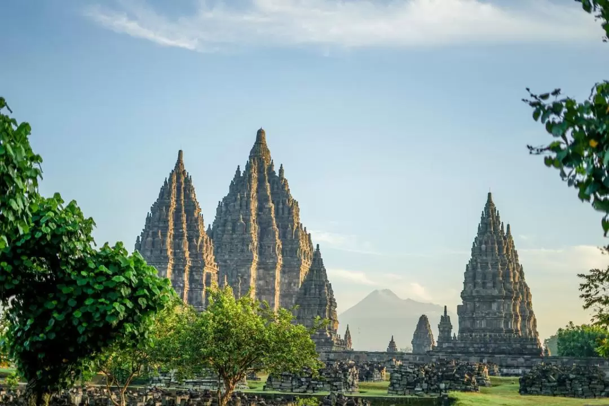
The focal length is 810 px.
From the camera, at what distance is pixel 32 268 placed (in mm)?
17203

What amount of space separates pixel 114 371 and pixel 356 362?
38949mm

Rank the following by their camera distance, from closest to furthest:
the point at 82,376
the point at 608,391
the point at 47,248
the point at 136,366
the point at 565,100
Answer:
the point at 565,100, the point at 47,248, the point at 82,376, the point at 136,366, the point at 608,391

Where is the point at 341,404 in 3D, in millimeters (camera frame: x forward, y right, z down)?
(33625, 1555, 8357)

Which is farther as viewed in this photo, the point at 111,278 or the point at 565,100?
the point at 111,278

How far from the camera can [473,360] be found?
70.4m

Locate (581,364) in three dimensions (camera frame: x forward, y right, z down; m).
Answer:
(63.12, 21.53, 12.57)

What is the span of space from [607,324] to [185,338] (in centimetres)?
1465

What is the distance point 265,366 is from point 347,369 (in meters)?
21.9

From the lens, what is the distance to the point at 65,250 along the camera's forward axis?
17.6 metres

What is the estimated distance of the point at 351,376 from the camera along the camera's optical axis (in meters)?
48.6

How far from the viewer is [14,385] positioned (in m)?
35.4

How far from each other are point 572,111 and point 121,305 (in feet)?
40.2

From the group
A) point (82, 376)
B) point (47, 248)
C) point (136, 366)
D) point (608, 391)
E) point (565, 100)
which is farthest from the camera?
point (608, 391)

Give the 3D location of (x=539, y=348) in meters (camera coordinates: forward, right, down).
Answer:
(75.81, 22.01, 13.57)

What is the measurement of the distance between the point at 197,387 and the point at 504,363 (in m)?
30.2

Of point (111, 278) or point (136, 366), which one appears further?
point (136, 366)

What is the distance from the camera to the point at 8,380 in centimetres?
2466

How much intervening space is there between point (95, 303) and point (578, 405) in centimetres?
2517

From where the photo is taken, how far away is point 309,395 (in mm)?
42125

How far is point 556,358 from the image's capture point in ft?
212

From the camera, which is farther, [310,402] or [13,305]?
[310,402]

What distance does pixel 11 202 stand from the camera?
11.8 metres
